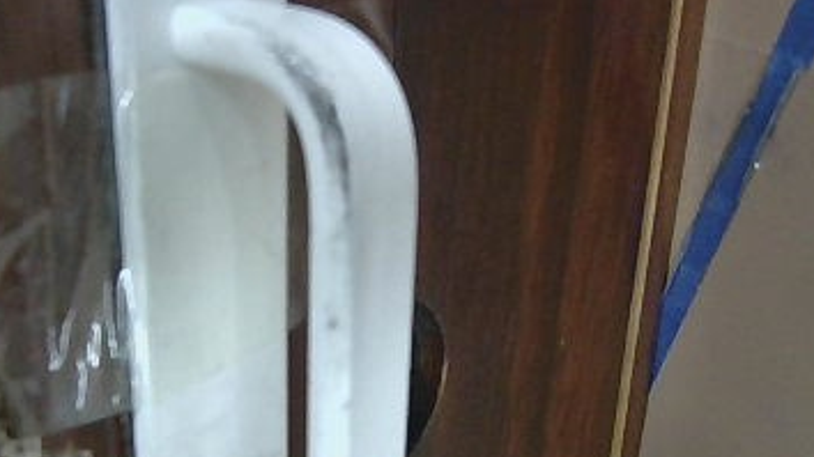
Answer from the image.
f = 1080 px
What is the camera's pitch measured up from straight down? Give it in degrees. 43
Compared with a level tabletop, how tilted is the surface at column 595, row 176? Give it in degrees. 88
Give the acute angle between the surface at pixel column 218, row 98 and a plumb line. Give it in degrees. 4
